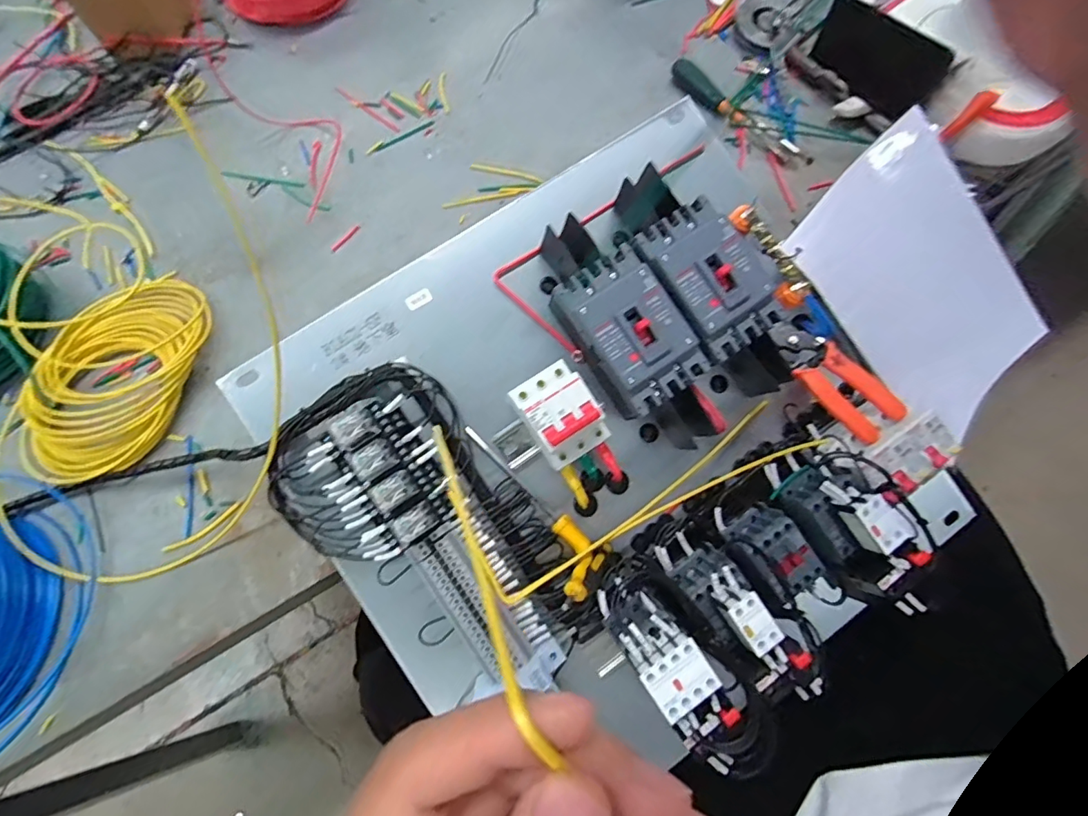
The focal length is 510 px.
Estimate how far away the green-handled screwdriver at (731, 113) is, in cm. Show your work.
Edge pixels: (675, 61), (808, 164)
True size parallel to the image plane ≈ 20.1 cm
Size in the image = √((808 − 675)² + (164 − 61)²) = 168 px
Depth = focal length × true size / size in the image = 510 × 20.1 / 168 = 61.0 cm
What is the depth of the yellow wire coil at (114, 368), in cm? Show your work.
Edge pixels: (166, 276), (61, 485)
True size parallel to the image plane ≈ 23.7 cm
Size in the image = √((166 − 61)² + (485 − 276)²) = 234 px
Depth = focal length × true size / size in the image = 510 × 23.7 / 234 = 51.7 cm
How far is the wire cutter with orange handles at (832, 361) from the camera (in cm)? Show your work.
Edge pixels: (770, 329), (881, 436)
True size parallel to the image plane ≈ 14.0 cm
Size in the image = √((881 − 770)² + (436 − 329)²) = 154 px
Depth = focal length × true size / size in the image = 510 × 14.0 / 154 = 46.4 cm
